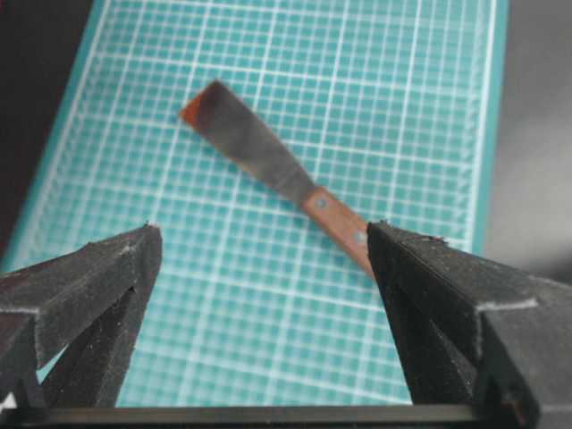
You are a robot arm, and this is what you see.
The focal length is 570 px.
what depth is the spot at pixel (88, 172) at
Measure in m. Somewhere near 0.385 m.
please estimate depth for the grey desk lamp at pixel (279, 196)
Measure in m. There isn't a grey desk lamp in this view.
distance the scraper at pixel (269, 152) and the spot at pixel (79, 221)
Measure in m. My estimate is 0.133 m.
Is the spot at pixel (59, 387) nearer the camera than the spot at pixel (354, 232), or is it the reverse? Going with the spot at pixel (59, 387).
